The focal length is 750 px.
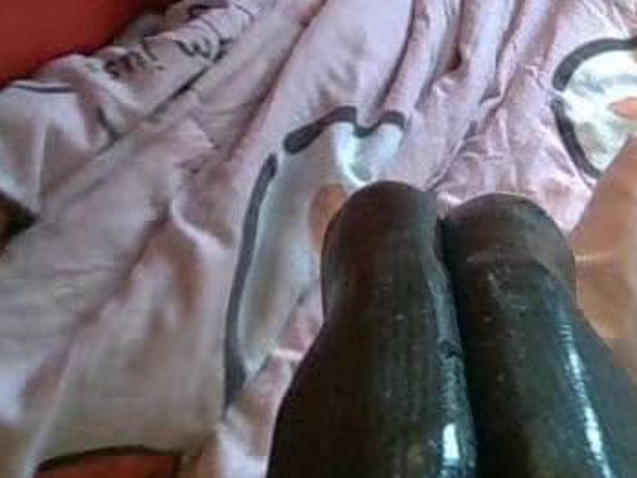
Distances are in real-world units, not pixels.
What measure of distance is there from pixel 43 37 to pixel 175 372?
0.144m

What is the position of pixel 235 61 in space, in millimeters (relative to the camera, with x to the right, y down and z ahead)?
(-40, -84, 353)

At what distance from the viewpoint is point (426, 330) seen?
63mm

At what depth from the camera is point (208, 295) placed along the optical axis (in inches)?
11.75

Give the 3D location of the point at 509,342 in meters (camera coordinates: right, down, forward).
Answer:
(0.016, 0.009, 0.063)

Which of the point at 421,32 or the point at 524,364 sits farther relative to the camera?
the point at 421,32

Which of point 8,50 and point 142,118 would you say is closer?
point 8,50

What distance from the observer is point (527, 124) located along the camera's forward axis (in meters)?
0.414

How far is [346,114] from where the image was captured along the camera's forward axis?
350 mm

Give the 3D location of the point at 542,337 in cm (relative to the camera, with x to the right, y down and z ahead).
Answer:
(1.9, 0.8, 6.3)

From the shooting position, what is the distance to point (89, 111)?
31.4cm

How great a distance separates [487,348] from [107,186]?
0.871ft

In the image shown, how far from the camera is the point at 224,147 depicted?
0.327 metres

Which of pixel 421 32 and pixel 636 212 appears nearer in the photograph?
pixel 636 212

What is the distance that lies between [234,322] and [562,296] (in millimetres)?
240

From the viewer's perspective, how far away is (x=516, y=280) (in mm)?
70

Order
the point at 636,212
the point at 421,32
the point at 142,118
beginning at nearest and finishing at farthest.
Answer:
the point at 636,212 < the point at 142,118 < the point at 421,32

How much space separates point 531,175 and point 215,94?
0.174 metres

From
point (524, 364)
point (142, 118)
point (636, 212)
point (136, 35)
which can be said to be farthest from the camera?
point (136, 35)

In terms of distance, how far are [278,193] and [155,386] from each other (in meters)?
0.094

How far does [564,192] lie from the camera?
39.0cm

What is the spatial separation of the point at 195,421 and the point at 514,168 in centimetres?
21.4

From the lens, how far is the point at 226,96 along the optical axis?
341mm
